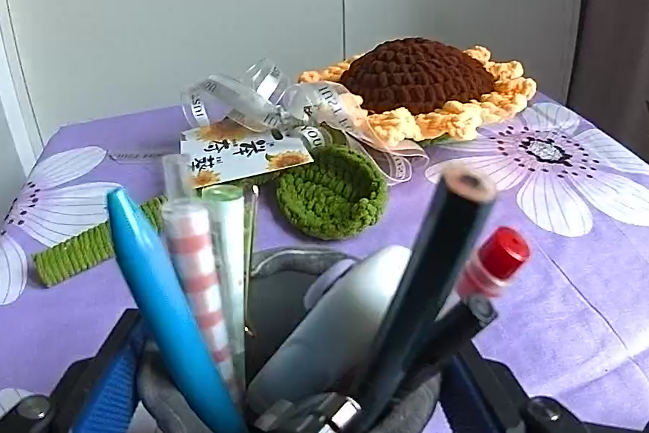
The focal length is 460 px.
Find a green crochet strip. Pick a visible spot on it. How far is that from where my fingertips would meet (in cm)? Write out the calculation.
Where the fingertips would meet: at (294, 318), depth ~ 13.1 cm
Green crochet strip: at (331, 198), depth ~ 30.1 cm
Ahead = object depth - fingertip depth = 30.1 - 13.1 = 17.0 cm
Right of the fingertips ~ 2.4 cm
Down from the fingertips ~ -3.5 cm
Straight-line distance = sqrt(ahead**2 + right**2 + down**2) = sqrt(17.0**2 + 2.4**2 + (-3.5)**2) = 17.5 cm
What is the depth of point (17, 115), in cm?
61.3
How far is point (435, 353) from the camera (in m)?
0.080
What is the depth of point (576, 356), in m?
0.195
